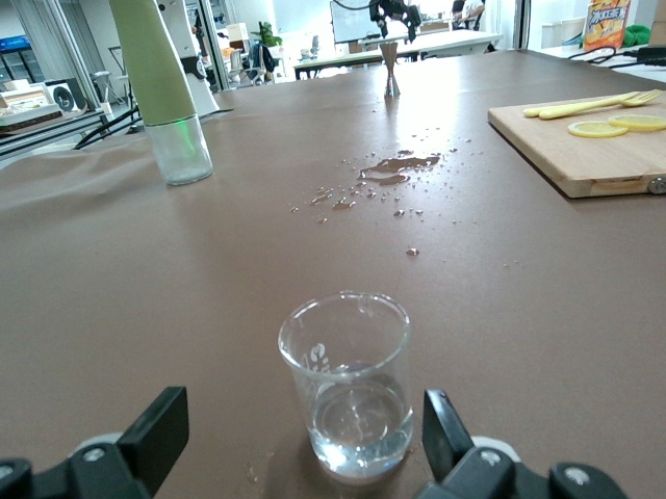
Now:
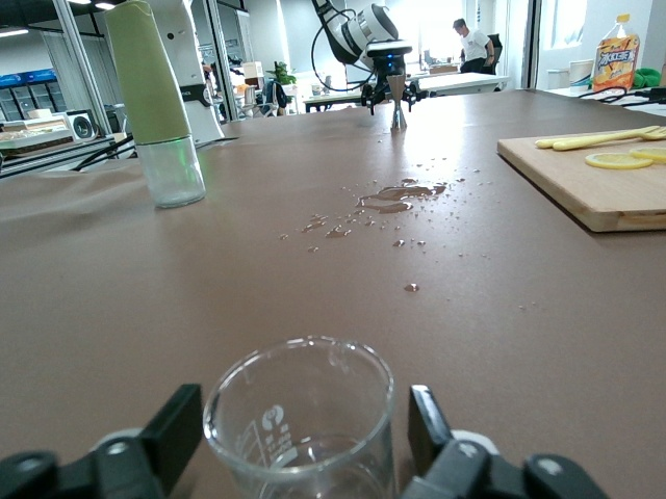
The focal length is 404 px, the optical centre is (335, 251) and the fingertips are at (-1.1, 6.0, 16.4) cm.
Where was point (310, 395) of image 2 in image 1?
[344, 335]
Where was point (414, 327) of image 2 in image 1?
[416, 285]
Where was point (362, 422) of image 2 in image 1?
[384, 351]
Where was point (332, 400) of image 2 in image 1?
[360, 337]
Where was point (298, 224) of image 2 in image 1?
[305, 197]
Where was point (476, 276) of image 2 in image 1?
[467, 240]
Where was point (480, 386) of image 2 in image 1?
[470, 328]
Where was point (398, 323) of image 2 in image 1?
[402, 282]
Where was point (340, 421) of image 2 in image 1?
[367, 352]
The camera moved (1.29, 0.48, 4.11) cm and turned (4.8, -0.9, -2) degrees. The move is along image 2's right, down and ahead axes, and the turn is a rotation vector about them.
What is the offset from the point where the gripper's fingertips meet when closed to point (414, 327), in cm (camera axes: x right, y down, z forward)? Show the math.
Match in image 1: (416, 285)
Lens distortion: small
Corrected for the turn = (416, 285) rotated by (-4.8, 0.9, 2) degrees = (422, 323)
Shift in x = 422 - 414 = 8 px, too small to triangulate
Depth: about 22.5 cm
Right of the camera = (x - centre x) * depth / focal length = (414 - 335) * 22.5 / 404 = 4.4 cm
Down from the camera = (y - centre y) * depth / focal length = (327 - 251) * 22.5 / 404 = 4.2 cm
Offset = (right, down, depth) - fingertips = (4.4, 4.2, 22.5) - (-1.1, 6.0, 16.4) = (5.5, -1.8, 6.1) cm
Between the fingers? no
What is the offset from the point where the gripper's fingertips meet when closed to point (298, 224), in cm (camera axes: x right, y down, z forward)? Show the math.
Match in image 1: (305, 197)
Lens distortion: small
Corrected for the turn = (305, 197) rotated by (-4.8, 0.9, 2) degrees = (313, 230)
Shift in x = 313 - 298 = 15 px
Pixels from centre = 313 - 335 = -22 px
Depth = (focal length * move right - pixels from centre * move ahead) / shift = (404 * 1.29 - (-22) * 4.11) / 15 = (521.16 - (-90.42)) / 15 = 611.58 / 15 = 40.8 cm
Right of the camera = (x - centre x) * depth / focal length = (298 - 335) * 40.8 / 404 = -3.7 cm
Down from the camera = (y - centre y) * depth / focal length = (224 - 251) * 40.8 / 404 = -2.7 cm
Offset = (right, down, depth) - fingertips = (-3.7, -2.7, 40.8) - (-1.1, 6.0, 16.4) = (-2.6, -8.7, 24.4) cm
Between the fingers? no
